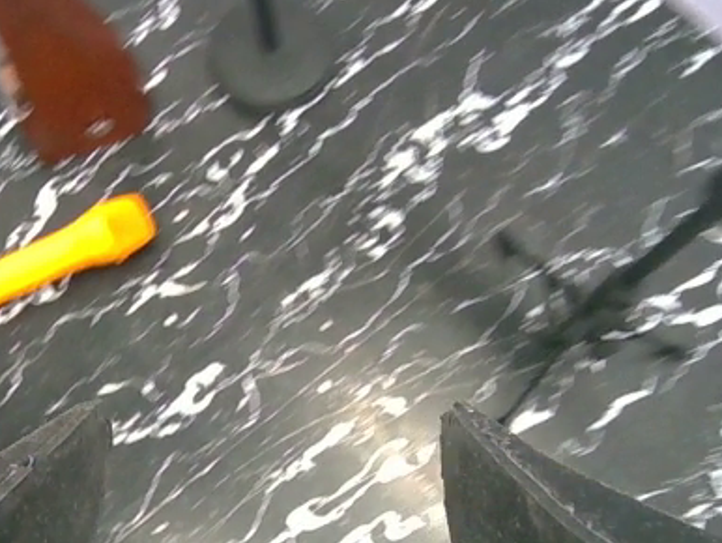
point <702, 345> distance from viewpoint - 58.3 cm
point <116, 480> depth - 54.6 cm
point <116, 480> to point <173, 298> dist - 15.2 cm
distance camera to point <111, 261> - 57.8 cm
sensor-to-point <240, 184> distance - 62.4 cm
